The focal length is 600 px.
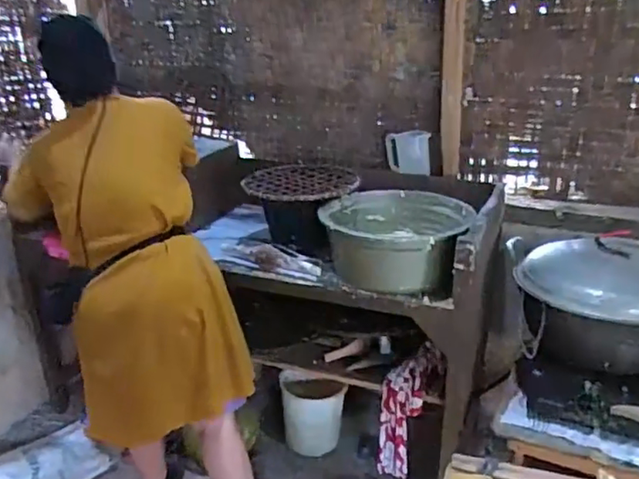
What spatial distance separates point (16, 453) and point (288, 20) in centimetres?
188.9

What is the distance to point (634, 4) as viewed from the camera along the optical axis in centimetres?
175.2

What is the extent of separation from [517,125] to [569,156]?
201mm

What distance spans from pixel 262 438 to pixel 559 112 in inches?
59.00

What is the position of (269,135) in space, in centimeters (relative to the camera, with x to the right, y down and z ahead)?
(-20.3, -42.4, 243.4)

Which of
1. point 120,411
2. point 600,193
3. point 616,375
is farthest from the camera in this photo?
point 600,193

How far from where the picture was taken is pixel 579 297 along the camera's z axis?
150.0 cm

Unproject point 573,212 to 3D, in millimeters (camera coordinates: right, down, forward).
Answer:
(873, -94, 2045)

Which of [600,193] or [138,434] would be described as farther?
[600,193]

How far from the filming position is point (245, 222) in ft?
7.37

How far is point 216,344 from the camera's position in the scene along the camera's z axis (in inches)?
60.79

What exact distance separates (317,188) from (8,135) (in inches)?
54.35

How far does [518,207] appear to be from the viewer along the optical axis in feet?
6.89

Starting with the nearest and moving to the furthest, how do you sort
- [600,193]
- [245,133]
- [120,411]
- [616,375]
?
[616,375], [120,411], [600,193], [245,133]

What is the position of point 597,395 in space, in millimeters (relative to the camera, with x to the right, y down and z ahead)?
(695, 389, 1490)

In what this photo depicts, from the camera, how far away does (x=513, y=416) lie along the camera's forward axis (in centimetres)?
155.6

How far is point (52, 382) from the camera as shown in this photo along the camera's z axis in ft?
7.88

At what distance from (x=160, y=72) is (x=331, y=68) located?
3.089ft

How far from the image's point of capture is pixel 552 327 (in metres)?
1.52

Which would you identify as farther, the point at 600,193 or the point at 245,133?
the point at 245,133

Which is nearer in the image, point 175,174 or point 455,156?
point 175,174

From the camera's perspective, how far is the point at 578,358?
1.51 meters

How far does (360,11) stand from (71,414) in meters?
1.95
